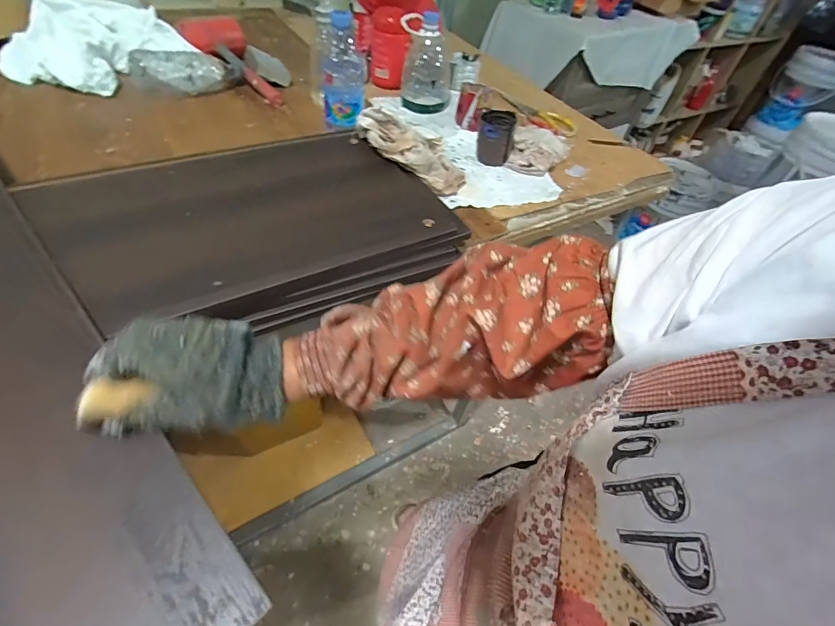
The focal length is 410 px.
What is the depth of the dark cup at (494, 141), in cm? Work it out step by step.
Edge pixels: (501, 110), (490, 166)
Actual size: about 10.3 cm
Size in pixels = sqrt((501 - 490)^2 + (166 - 110)^2) = 57 px
Depth = focal length * actual size / size in pixels = 410 * 10.3 / 57 = 74.1 cm
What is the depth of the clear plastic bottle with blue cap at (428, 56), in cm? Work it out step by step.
Edge pixels: (425, 12), (425, 113)
Actual size: about 20.5 cm
Size in pixels = 113 - 12 = 101 px
Depth = focal length * actual size / size in pixels = 410 * 20.5 / 101 = 83.2 cm
